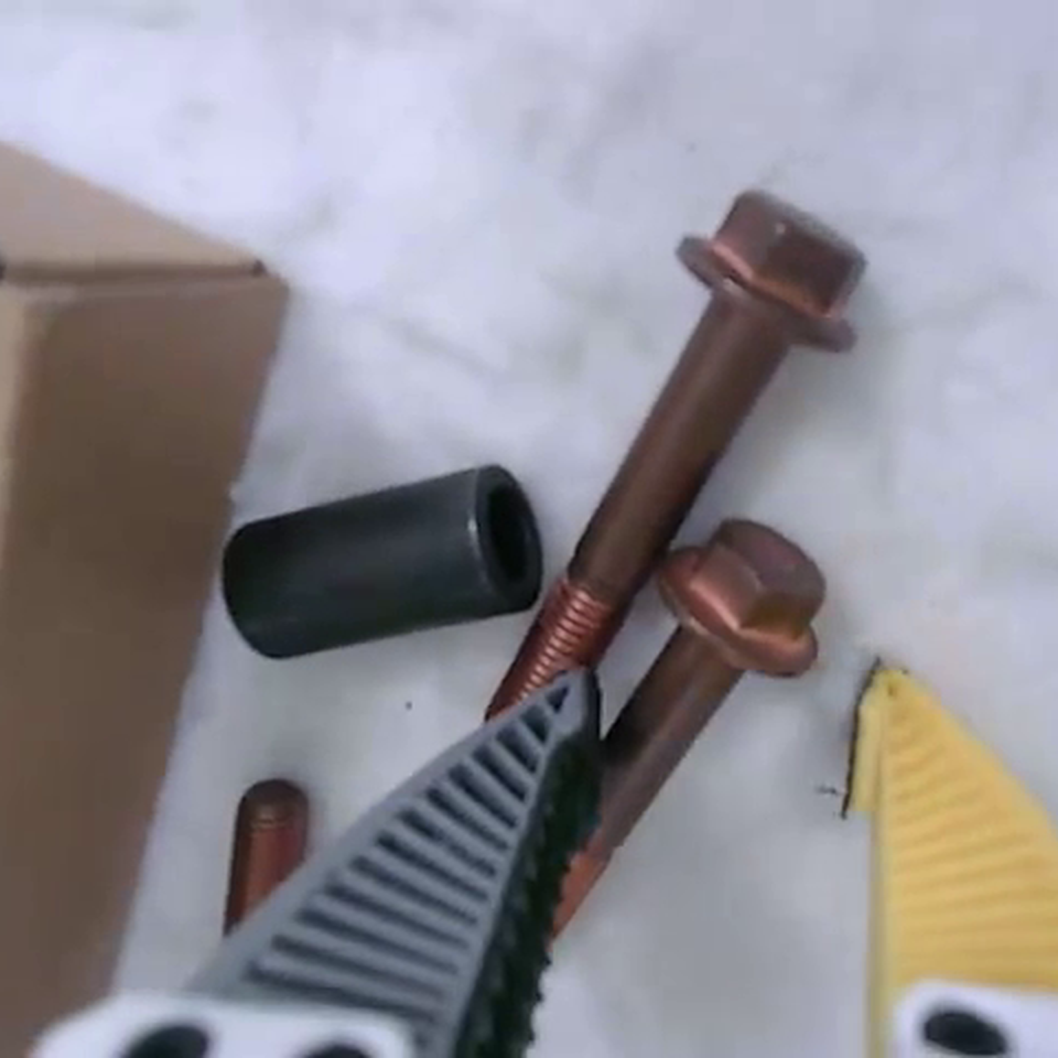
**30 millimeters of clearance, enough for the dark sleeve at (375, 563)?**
Yes

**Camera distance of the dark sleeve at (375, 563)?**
121 millimeters

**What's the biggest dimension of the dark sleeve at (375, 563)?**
41 millimeters

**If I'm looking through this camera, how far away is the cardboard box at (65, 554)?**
107 millimeters

